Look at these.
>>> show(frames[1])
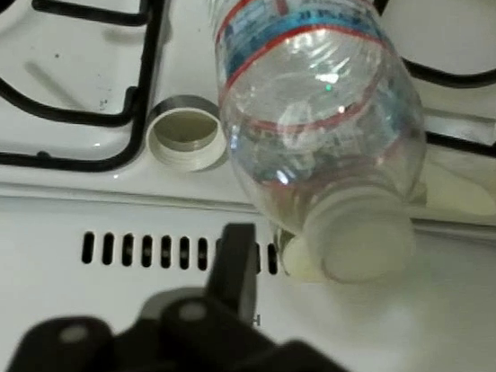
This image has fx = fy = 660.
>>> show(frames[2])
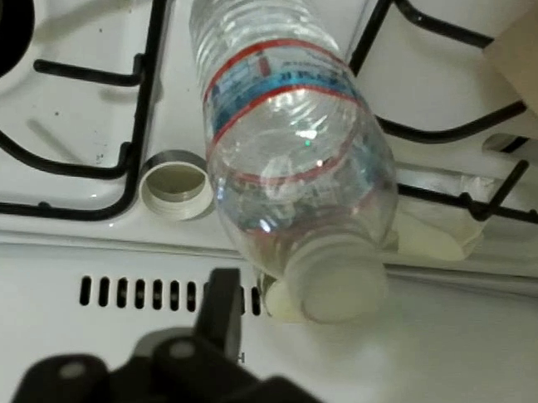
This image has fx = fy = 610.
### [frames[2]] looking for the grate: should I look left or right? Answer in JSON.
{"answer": "left"}

